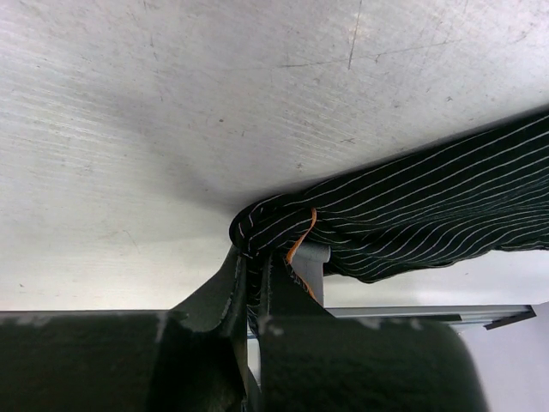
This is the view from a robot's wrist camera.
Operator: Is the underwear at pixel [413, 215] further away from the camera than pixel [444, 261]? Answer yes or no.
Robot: no
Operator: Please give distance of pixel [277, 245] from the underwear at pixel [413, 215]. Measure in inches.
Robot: roughly 2.5 inches
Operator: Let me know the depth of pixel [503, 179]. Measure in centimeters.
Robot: roughly 13.0 centimeters
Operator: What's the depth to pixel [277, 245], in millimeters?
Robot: roughly 138 millimeters
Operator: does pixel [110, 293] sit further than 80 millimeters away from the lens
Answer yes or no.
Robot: yes
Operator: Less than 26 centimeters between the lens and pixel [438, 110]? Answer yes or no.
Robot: yes
